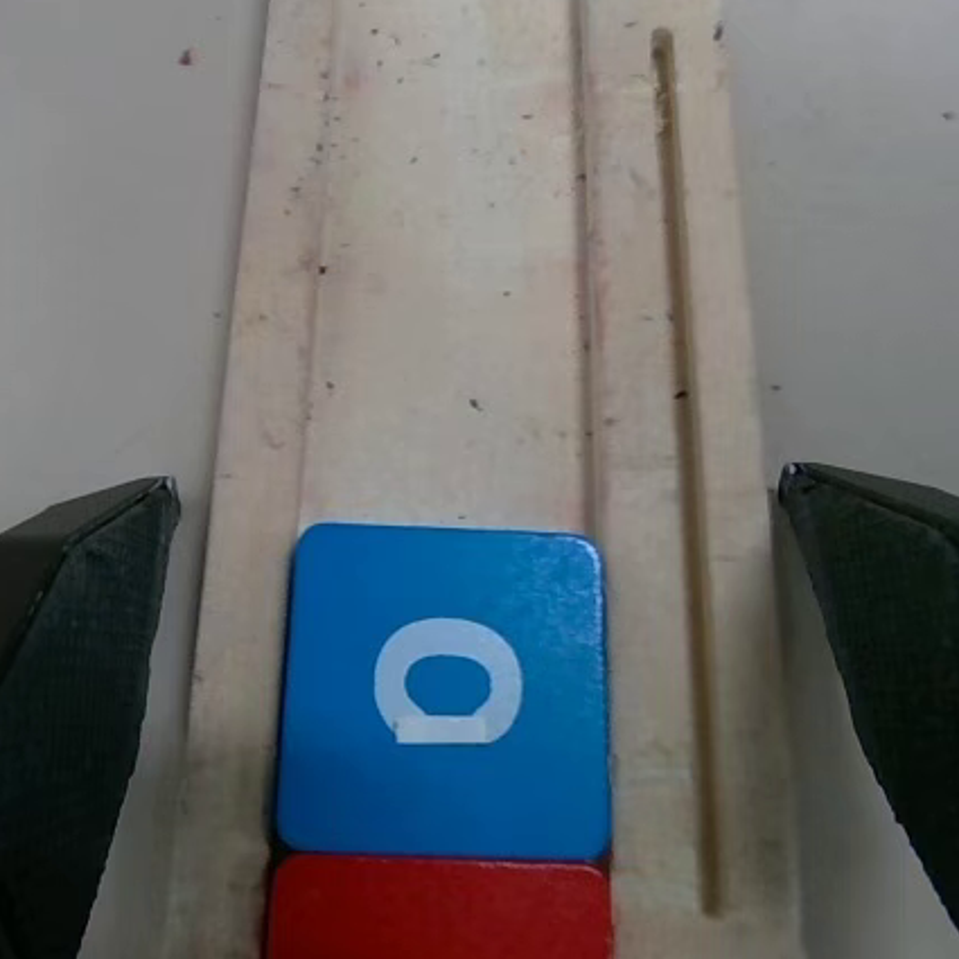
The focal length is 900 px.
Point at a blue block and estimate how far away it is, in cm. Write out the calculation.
Pixel: (445, 711)
Edge pixels: (441, 856), (454, 532)
Size in pixels = √((454 − 441)² + (856 − 532)²) = 324 px
Actual size ≈ 3.2 cm
Distance from the camera = focal length × actual size ÷ size in pixels = 900 × 3.2 ÷ 324 = 8.9 cm
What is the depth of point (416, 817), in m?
0.085
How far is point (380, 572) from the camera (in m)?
0.092
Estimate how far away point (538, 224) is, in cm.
11.5
